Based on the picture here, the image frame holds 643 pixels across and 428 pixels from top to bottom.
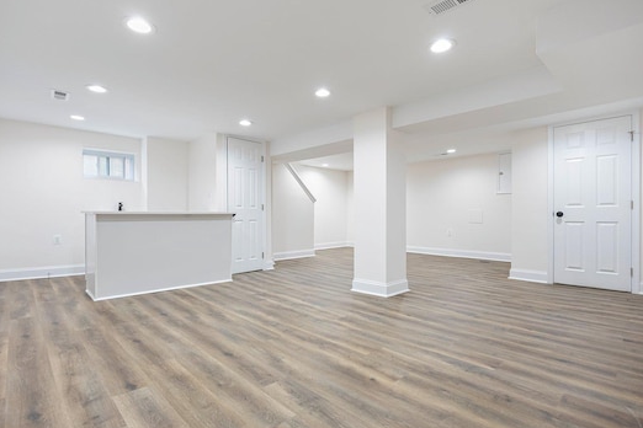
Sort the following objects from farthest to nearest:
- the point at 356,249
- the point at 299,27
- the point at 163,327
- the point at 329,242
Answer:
the point at 329,242 → the point at 356,249 → the point at 163,327 → the point at 299,27

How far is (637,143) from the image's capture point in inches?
171

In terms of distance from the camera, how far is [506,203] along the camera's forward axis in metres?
7.14

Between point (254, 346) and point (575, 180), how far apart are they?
4777 mm

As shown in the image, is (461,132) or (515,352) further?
(461,132)

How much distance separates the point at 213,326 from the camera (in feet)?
9.79

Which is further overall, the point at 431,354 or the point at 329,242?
the point at 329,242

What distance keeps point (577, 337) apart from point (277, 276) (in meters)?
3.82

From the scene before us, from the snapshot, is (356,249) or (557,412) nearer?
(557,412)

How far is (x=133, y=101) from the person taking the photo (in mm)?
4014

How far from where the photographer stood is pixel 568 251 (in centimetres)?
485

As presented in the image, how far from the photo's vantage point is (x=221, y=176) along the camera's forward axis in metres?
5.62

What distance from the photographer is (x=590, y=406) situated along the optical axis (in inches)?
71.2

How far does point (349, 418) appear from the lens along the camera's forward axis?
65.4 inches

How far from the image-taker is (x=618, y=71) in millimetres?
2493

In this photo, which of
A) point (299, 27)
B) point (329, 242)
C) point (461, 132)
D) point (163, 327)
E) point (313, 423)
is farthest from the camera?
point (329, 242)

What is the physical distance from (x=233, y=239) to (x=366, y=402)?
430cm

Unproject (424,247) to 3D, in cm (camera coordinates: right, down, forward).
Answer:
(249, 82, 848)

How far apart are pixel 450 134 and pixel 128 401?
213 inches

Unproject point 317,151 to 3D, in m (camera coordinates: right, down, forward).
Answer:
(-0.08, -1.04, 5.73)

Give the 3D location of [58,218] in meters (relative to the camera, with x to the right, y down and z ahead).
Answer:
(-4.15, 0.06, 5.27)

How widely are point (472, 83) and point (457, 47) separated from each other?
2.71 ft

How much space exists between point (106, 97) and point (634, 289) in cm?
673
